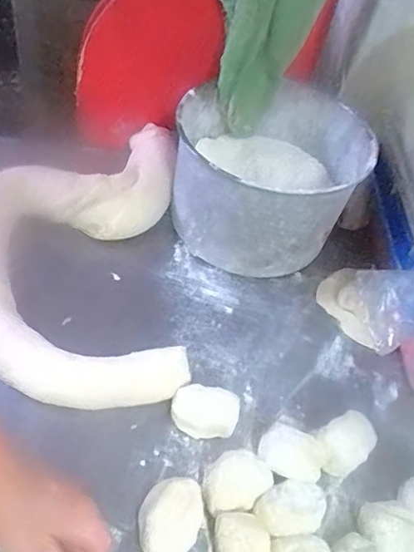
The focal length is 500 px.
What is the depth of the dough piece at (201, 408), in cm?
46.2
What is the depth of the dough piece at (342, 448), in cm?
45.7
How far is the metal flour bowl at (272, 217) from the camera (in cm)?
59.6
